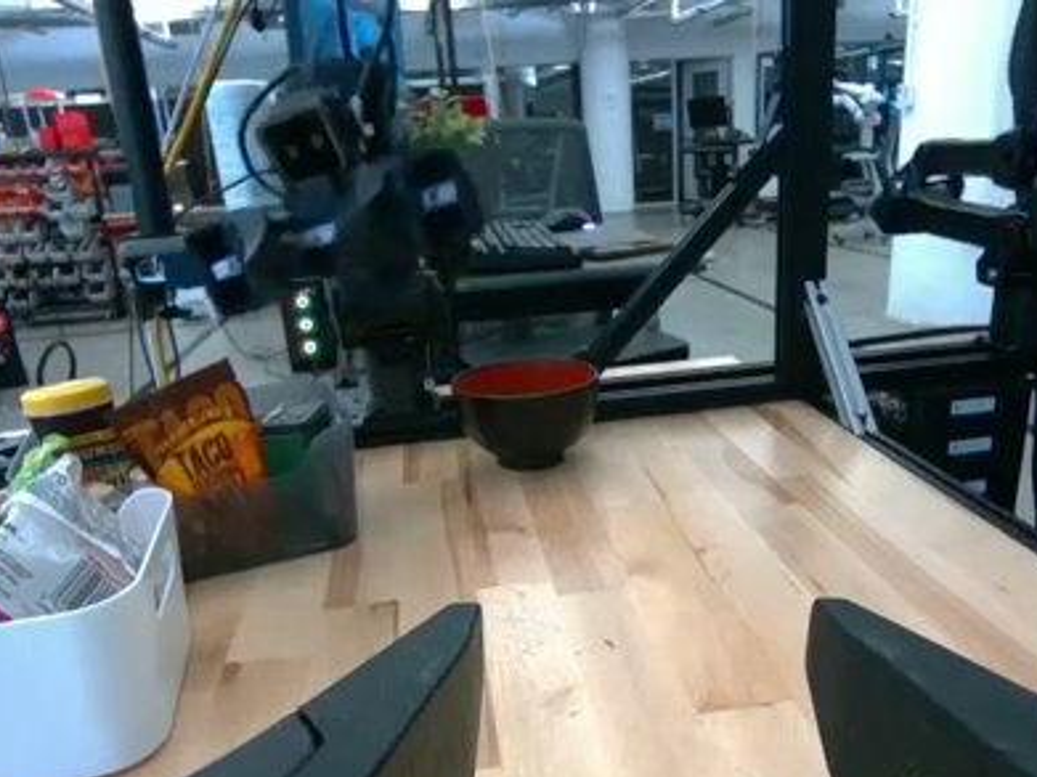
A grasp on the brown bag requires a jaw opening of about 6.8 centimetres.
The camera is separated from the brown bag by 50.5 centimetres.
